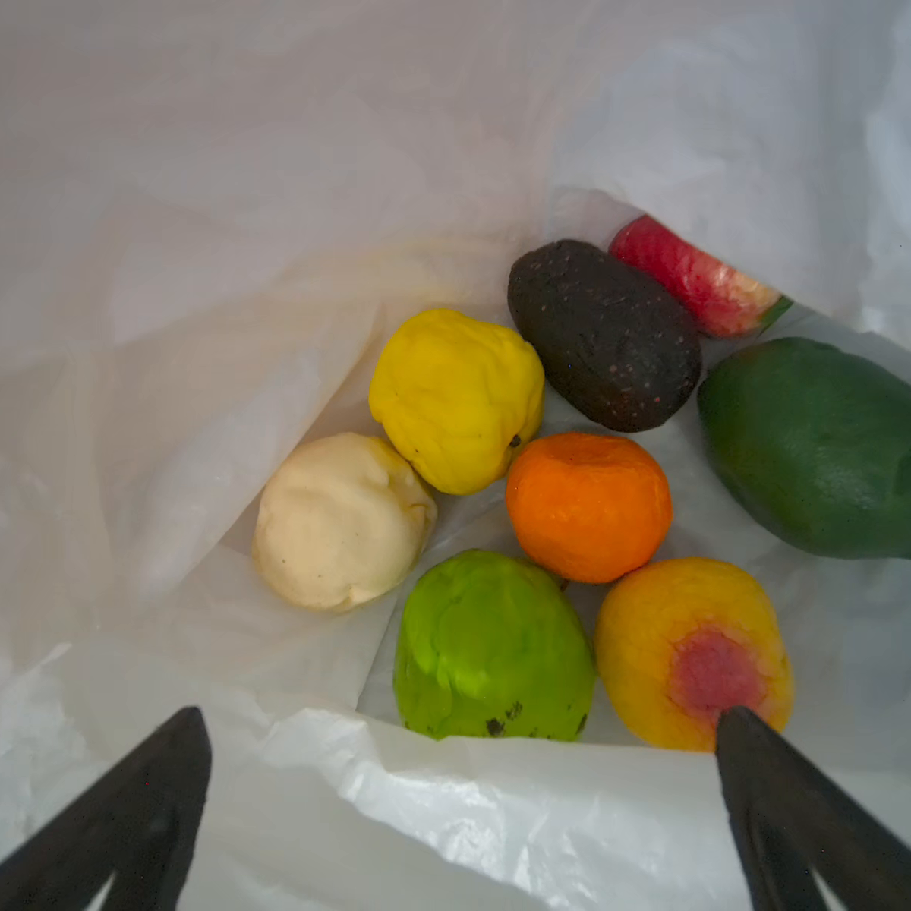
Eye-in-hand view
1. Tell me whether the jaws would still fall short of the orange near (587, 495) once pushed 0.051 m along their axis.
yes
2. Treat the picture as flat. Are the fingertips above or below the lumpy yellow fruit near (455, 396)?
below
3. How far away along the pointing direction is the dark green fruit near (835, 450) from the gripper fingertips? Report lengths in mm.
~89 mm
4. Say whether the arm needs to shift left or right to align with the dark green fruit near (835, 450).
right
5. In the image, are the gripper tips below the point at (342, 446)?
yes
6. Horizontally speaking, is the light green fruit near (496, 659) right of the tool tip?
yes
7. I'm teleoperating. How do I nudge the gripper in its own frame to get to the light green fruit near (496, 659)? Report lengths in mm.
10 mm to the right, 48 mm down and 61 mm forward
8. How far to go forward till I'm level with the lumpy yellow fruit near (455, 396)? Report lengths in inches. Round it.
~5 in
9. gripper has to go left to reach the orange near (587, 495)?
no
